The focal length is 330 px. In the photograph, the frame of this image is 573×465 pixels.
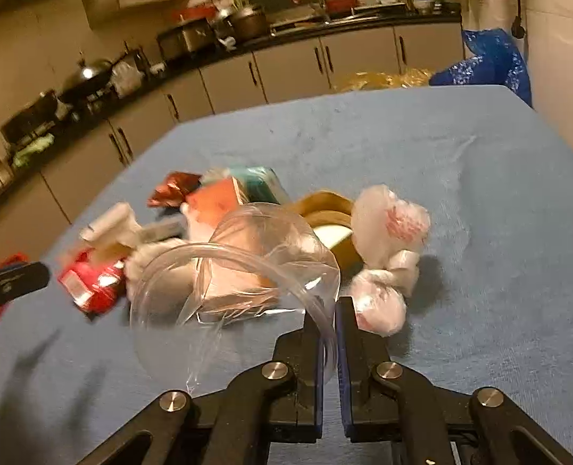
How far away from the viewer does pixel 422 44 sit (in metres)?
1.280

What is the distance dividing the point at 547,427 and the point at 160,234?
305 millimetres

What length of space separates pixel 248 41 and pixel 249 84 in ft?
1.234

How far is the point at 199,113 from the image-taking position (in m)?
1.714

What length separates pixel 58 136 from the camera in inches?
38.81

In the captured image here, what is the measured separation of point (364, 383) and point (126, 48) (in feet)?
7.705

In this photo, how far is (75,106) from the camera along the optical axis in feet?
4.061

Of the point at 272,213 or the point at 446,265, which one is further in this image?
the point at 446,265

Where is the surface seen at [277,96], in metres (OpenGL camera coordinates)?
(-0.061, 0.740, -1.683)

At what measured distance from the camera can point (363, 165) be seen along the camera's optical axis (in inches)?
13.87

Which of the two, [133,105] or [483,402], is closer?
[483,402]

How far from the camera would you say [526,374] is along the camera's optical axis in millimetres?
132

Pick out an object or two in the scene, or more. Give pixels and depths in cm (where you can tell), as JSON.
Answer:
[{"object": "knotted white plastic bag", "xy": [390, 246], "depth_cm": 18.8}, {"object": "clear plastic bag", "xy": [243, 268]}, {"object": "tan round tin", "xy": [329, 220], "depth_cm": 27.3}]

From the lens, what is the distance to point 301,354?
93 mm

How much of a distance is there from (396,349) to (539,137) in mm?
339

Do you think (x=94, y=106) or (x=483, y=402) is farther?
(x=94, y=106)

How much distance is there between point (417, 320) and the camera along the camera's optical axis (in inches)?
7.41

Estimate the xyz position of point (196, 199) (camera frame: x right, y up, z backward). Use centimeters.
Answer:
(-7.6, 2.7, -26.7)
